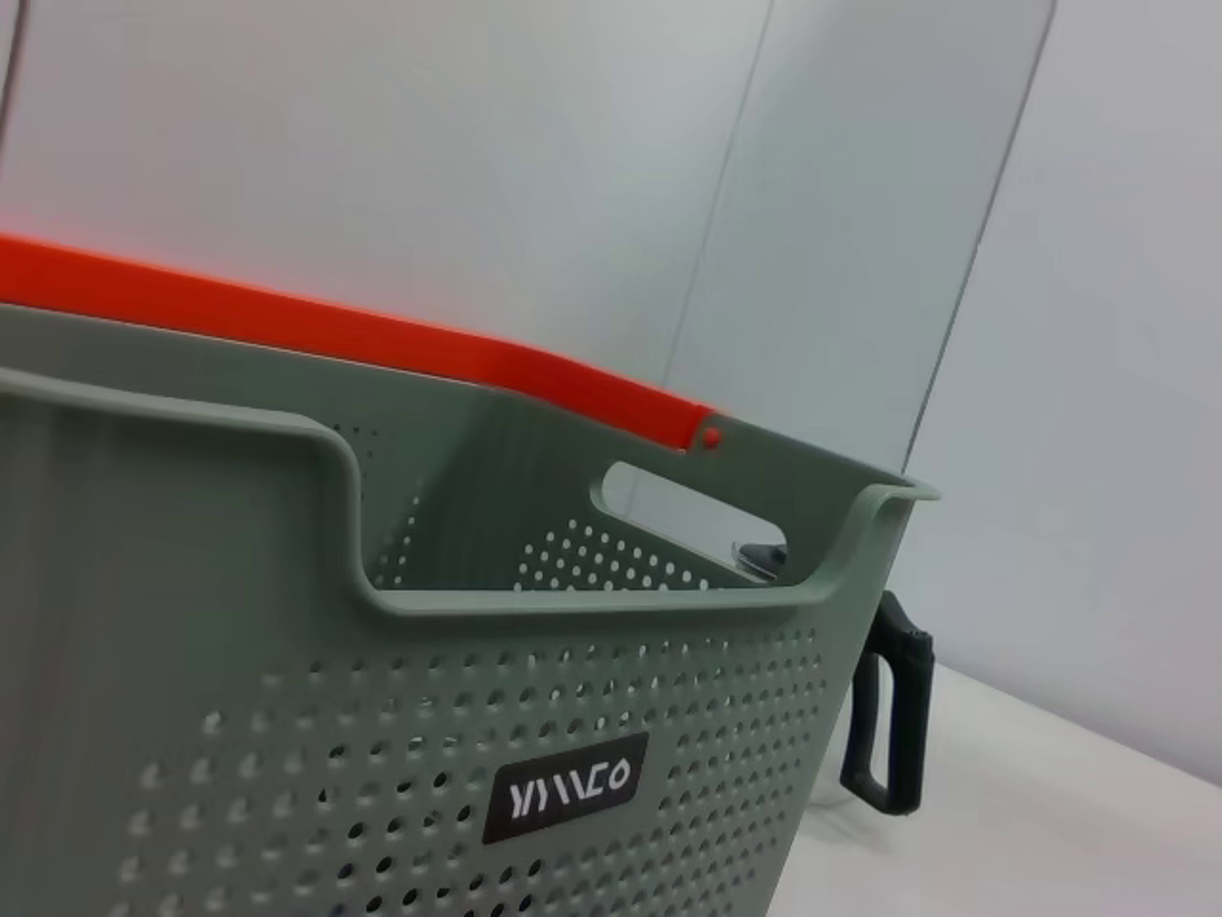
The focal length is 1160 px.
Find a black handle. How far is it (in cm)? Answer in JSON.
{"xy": [892, 726], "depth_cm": 57.8}
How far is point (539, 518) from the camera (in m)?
0.562
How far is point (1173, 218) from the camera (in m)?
0.899
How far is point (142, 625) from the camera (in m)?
0.216
